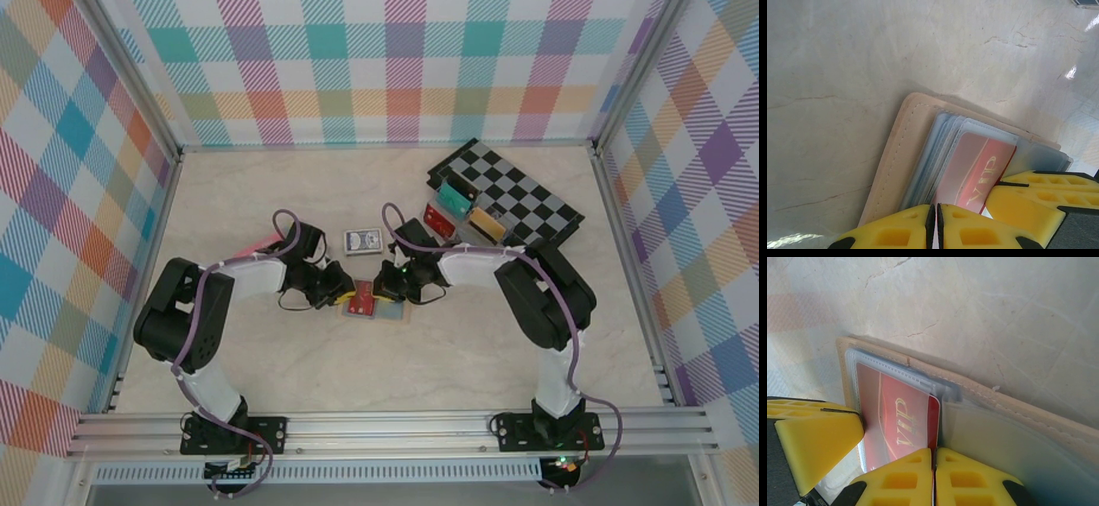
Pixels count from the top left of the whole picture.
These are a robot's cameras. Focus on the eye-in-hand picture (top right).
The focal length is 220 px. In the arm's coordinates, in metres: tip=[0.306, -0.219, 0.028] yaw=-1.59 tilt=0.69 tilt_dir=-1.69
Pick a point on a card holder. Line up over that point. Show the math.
Card holder: pixel (898, 159)
Spot straight below the gripper: (917, 198)
Error right in the image ≈ -0.010 m
Error up in the image ≈ 0.029 m
Image right, in the arm's axes = (cos(yaw), sin(yaw)) = (cos(-1.59), sin(-1.59)) = (-0.019, -1.000)
Image up, in the arm's axes = (-sin(yaw), cos(yaw)) = (1.000, -0.019)
Move = error right × image right + error up × image up = -0.010 × (-0.019, -1.000) + 0.029 × (1.000, -0.019) = (0.029, 0.009) m
New position = tip + move = (0.306, -0.219) + (0.029, 0.009) = (0.335, -0.210) m
Distance to move = √(0.029² + 0.009²) = 0.030 m
Lined up to begin with (within 0.02 m)? 0.030 ≥ 0.02, so no
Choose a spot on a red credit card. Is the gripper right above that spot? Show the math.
Red credit card: pixel (974, 171)
Spot straight below the gripper: (917, 198)
Error right in the image ≈ 0.030 m
Error up in the image ≈ 0.007 m
Image right, in the arm's axes = (cos(yaw), sin(yaw)) = (cos(-1.59), sin(-1.59)) = (-0.019, -1.000)
Image up, in the arm's axes = (-sin(yaw), cos(yaw)) = (1.000, -0.019)
Move = error right × image right + error up × image up = 0.030 × (-0.019, -1.000) + 0.007 × (1.000, -0.019) = (0.006, -0.030) m
New position = tip + move = (0.306, -0.219) + (0.006, -0.030) = (0.312, -0.249) m
Distance to move = √(0.006² + (-0.030)²) = 0.031 m
Lined up (within 0.02 m)? 0.031 ≥ 0.02, so no
